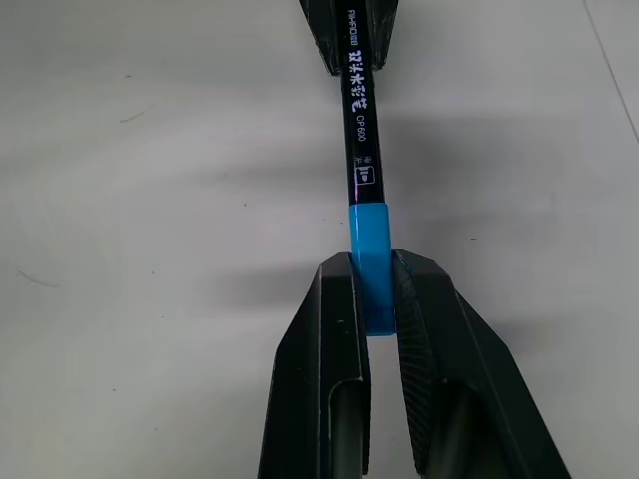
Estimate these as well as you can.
> Please tell me whether the spot at pixel (x=343, y=340) or the light-blue cap at pixel (x=371, y=260) is farther from the camera.
The light-blue cap at pixel (x=371, y=260), by depth.
> Estimate how far from the lens the spot at pixel (x=380, y=165) is.
10.6 centimeters or so.
> 20 centimeters — is the spot at pixel (x=147, y=334) closer than that to the camera?
Yes.
> How much is the distance from the spot at pixel (x=233, y=319) to the light-blue cap at pixel (x=371, y=260)?
Around 7.1 centimeters.
> Is the spot at pixel (x=246, y=307) nearer to the point the photo was taken from than the spot at pixel (x=354, y=94)?
No.
> The spot at pixel (x=233, y=319) — depth?
Around 14.6 centimeters.
> camera to the spot at pixel (x=172, y=369) distance pls
It's 13.6 centimeters away.
> How far are the spot at pixel (x=147, y=334) and the spot at pixel (x=172, y=369) from each other?
Looks like 1.5 centimeters.
